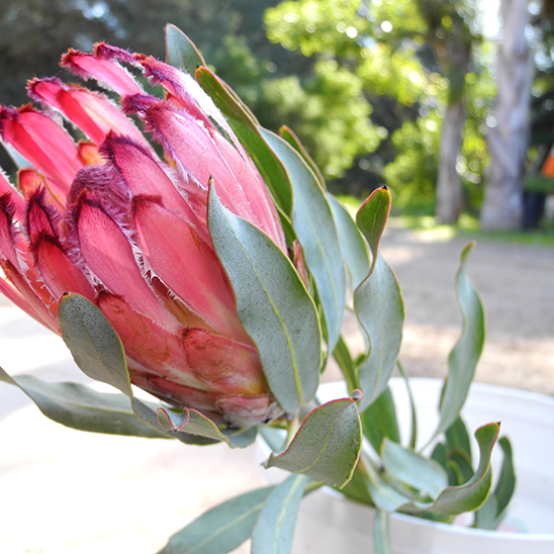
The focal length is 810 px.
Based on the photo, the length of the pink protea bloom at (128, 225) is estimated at 116 millimetres.
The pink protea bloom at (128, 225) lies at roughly 232 millimetres from the camera.
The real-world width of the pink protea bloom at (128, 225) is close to 80 millimetres.
